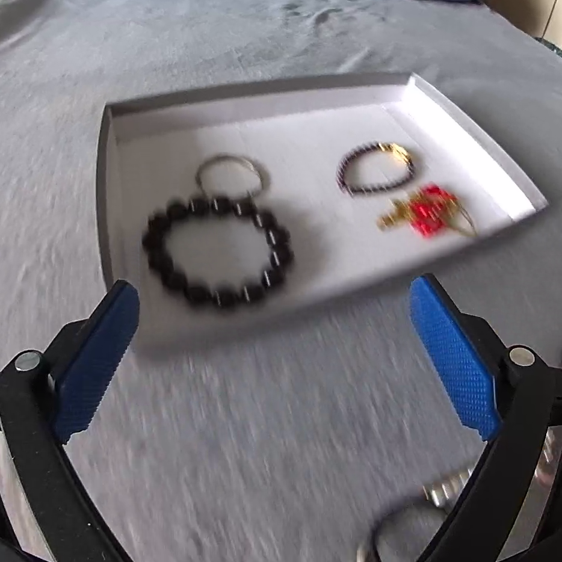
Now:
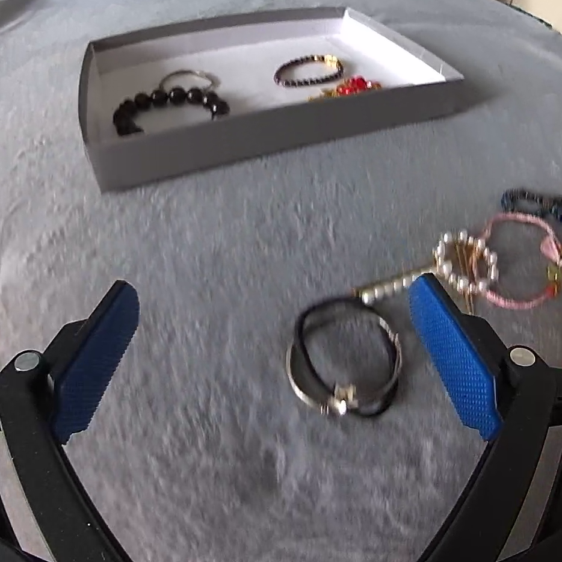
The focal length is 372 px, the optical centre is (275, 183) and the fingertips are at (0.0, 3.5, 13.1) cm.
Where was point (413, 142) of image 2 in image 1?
[488, 284]
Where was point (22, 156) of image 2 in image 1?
[27, 275]
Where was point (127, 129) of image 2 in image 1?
[160, 263]
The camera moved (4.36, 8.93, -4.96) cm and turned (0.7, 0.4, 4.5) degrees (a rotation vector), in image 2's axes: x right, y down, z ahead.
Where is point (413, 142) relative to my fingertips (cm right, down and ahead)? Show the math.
In image 1: (488, 284)
Lens distortion: too large to triangulate
Estimated depth ≈ 26.5 cm
Right of the camera ≈ 10.4 cm
Down from the camera ≈ -3.1 cm
From the fingertips = (right, down, depth) − fingertips = (10.4, -3.1, 26.5) − (0.0, 3.5, 13.1) = (10.4, -6.6, 13.4) cm
Would closing now pinch that exact spot? no
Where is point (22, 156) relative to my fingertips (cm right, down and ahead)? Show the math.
In image 1: (27, 275)
Lens distortion: too large to triangulate
Estimated depth ≈ 23.1 cm
Right of the camera ≈ -19.0 cm
Down from the camera ≈ -2.0 cm
From the fingertips = (right, down, depth) − fingertips = (-19.0, -2.0, 23.1) − (0.0, 3.5, 13.1) = (-19.0, -5.5, 10.0) cm
Would closing now pinch that exact spot? no
